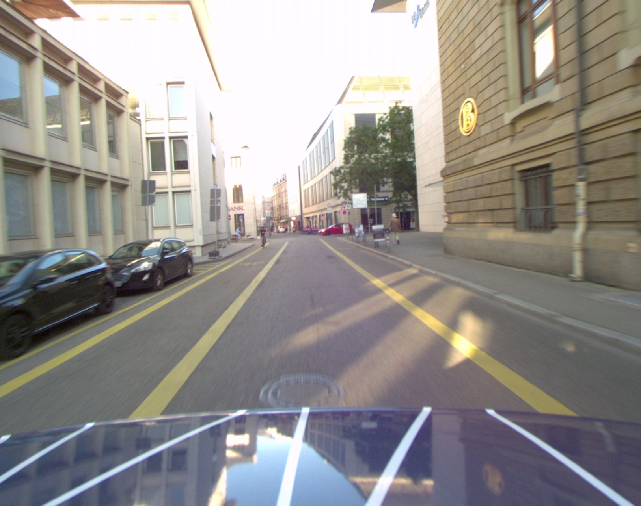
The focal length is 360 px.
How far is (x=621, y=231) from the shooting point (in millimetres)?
6657

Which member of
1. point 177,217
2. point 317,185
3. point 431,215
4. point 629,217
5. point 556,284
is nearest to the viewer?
point 629,217

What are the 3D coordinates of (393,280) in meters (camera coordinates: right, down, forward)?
(2.02, 0.74, 10.24)

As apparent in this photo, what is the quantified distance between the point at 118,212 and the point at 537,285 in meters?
17.4

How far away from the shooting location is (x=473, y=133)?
11.5 m

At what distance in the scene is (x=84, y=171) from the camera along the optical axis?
13702mm

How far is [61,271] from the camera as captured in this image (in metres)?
6.10

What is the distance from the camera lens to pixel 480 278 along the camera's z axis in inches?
366

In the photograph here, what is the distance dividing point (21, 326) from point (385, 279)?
325 inches

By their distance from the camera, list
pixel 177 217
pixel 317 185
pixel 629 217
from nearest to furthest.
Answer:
pixel 629 217 → pixel 177 217 → pixel 317 185

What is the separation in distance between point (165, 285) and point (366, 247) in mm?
13013

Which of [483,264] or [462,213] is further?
[462,213]

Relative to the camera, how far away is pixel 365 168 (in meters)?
39.0

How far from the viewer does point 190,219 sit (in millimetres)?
20950

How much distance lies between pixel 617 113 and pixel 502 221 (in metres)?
4.25

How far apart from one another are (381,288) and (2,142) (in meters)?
12.0

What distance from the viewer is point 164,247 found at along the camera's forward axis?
1115 centimetres

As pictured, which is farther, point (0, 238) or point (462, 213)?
point (462, 213)

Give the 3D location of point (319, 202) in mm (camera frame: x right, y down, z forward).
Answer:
(-234, -10099, 69388)

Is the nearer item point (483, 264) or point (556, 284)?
point (556, 284)

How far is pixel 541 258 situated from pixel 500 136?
3653mm

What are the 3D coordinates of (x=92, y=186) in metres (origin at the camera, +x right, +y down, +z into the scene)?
(-9.80, -2.87, 14.80)

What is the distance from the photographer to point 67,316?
596 cm
